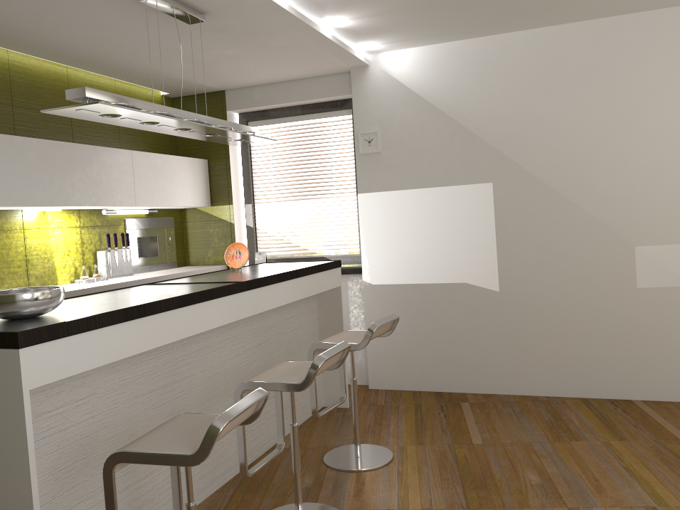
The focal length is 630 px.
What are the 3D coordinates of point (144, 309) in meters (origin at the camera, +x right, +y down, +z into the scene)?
(-0.81, 0.22, 2.61)

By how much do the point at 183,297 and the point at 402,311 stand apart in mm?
2611

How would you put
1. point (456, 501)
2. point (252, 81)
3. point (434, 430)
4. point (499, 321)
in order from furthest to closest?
point (252, 81) > point (499, 321) > point (434, 430) > point (456, 501)

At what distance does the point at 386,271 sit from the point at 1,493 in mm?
3496

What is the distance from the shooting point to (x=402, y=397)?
16.4 ft

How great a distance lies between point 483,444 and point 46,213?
11.0 ft

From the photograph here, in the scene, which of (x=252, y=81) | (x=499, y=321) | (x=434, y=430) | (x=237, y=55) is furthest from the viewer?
(x=252, y=81)

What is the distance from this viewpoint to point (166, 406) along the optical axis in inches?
120

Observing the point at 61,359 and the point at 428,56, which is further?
the point at 428,56

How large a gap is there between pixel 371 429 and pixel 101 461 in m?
2.08

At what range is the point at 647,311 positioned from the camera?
452 cm

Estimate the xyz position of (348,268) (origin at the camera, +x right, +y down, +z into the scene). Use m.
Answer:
(0.07, 0.12, 5.41)

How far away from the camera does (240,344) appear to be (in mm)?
3745

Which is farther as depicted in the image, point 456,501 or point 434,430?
point 434,430

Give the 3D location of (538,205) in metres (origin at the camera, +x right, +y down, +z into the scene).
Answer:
(1.49, -0.37, 4.73)

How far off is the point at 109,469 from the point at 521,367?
11.7 feet

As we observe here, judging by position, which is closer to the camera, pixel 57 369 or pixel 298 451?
pixel 57 369

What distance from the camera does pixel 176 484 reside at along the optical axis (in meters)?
2.41

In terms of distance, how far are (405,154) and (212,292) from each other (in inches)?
97.7

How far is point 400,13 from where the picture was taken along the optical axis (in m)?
4.13

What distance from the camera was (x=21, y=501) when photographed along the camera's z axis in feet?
6.82

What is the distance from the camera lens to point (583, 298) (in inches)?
184

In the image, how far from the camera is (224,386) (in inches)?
140
